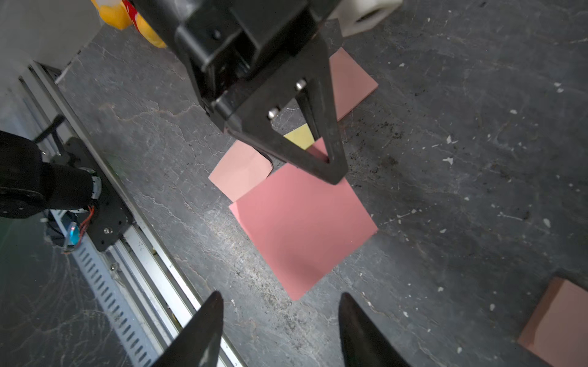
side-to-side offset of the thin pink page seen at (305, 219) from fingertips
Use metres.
0.014 metres right
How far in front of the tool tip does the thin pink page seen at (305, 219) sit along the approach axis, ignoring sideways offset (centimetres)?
5.4 centimetres
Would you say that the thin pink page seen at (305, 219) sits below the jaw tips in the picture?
no
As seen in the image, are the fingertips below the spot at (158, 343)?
no
